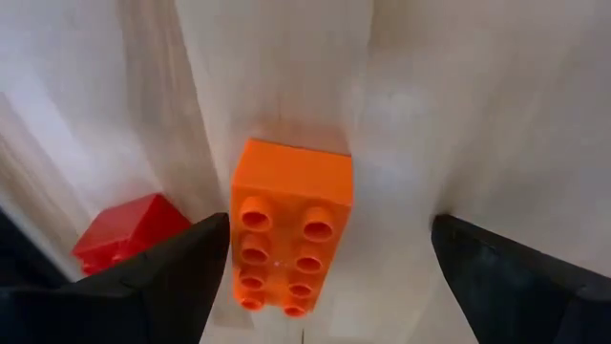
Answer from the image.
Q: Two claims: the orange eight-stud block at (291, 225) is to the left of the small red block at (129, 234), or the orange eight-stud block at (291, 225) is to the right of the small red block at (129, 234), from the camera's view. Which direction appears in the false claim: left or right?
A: left
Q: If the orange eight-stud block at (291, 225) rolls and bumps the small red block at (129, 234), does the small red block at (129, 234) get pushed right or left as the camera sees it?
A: left
